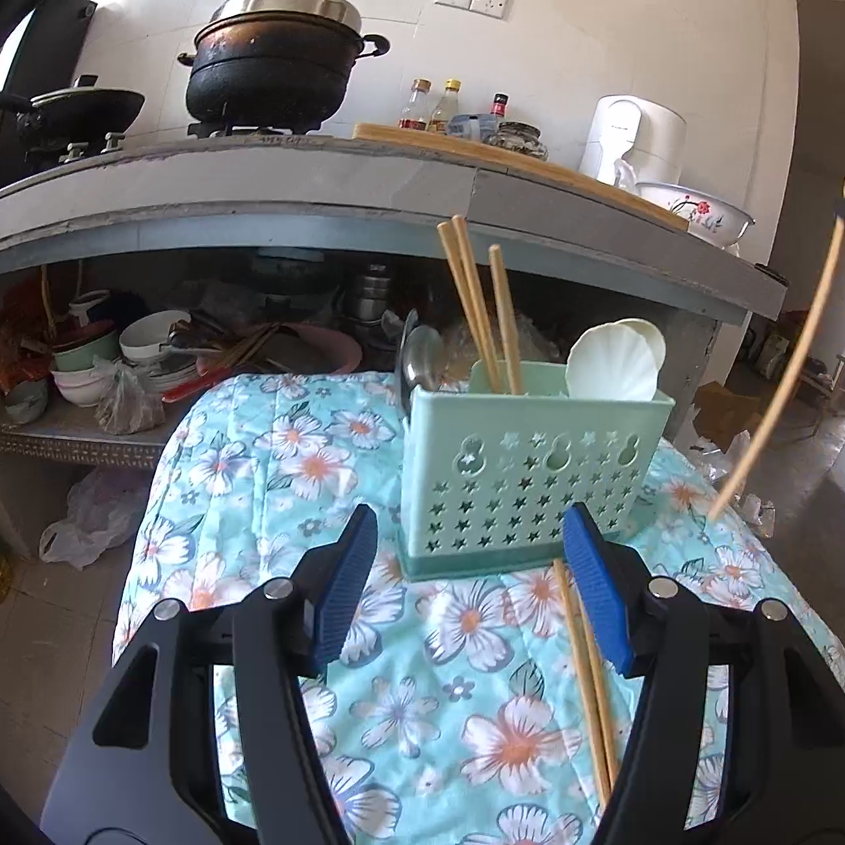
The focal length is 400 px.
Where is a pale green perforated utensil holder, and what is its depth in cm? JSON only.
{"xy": [496, 467], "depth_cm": 24.3}
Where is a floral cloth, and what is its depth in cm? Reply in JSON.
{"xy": [445, 717], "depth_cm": 18.1}
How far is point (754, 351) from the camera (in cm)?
358.9
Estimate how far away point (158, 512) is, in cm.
24.8
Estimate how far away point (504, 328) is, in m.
0.203
